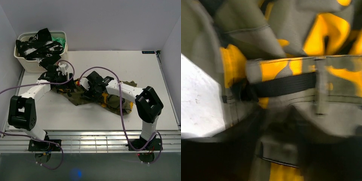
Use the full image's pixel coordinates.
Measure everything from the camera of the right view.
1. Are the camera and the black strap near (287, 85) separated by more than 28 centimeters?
No.
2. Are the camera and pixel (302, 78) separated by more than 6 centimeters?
Yes.
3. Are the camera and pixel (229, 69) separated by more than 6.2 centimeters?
Yes.
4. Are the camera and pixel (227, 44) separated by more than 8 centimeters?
Yes.
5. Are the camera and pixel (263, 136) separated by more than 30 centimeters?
No.
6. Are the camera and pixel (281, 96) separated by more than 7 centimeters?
Yes.
